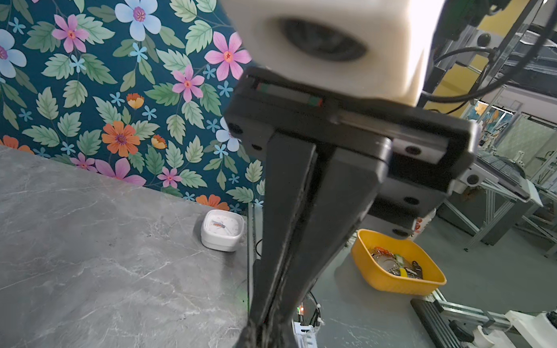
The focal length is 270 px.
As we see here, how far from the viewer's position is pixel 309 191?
0.359ft

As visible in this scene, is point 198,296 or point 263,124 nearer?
point 263,124

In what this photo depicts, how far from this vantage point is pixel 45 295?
362 mm

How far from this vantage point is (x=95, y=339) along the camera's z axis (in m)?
0.34

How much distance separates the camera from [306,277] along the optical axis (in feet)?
0.33

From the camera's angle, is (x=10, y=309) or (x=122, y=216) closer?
(x=10, y=309)

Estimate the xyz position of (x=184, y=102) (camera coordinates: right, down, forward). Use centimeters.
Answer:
(-22.7, -15.8, 64.1)

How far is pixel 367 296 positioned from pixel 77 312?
1.888 feet

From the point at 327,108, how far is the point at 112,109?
667mm

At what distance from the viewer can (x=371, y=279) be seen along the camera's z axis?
65.9cm

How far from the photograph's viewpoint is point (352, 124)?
113 mm

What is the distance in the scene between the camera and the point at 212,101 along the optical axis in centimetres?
64.7

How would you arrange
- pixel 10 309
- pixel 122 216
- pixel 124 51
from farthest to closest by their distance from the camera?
1. pixel 124 51
2. pixel 122 216
3. pixel 10 309

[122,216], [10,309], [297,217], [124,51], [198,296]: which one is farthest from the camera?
[124,51]

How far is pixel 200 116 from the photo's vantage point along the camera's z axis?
0.66 meters

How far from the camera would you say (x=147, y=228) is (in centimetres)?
54.1

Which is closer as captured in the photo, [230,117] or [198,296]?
[230,117]

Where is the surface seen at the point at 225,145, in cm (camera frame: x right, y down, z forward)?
(-14.1, -6.7, 69.9)

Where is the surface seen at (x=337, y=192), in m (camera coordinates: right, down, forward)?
(0.022, 0.007, 0.102)

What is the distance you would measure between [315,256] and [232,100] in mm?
74

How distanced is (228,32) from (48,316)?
562 millimetres

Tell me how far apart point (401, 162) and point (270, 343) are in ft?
0.30

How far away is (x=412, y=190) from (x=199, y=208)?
0.61m
